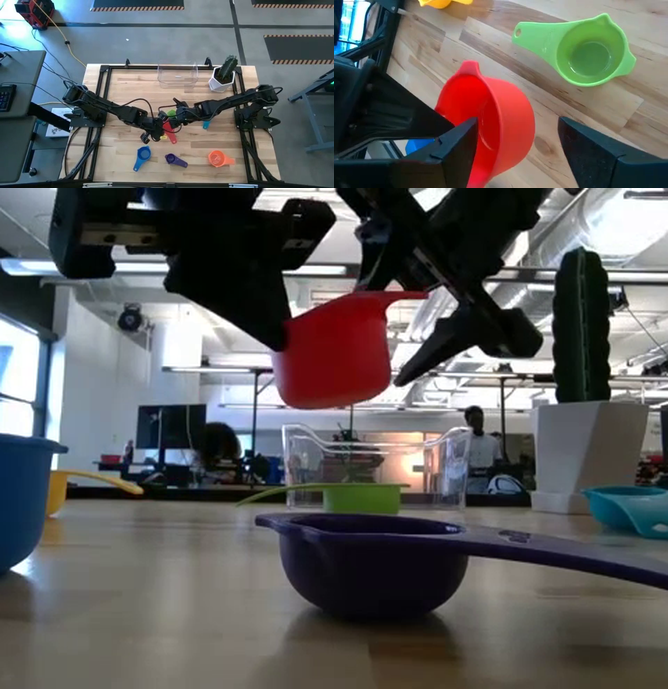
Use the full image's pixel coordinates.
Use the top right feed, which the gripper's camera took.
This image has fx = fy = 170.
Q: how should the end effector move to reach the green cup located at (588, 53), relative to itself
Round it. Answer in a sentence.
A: The three-part move needed to put the fingertips on the green cup located at (588, 53) is 9 cm right, 3 cm up and 10 cm forward.
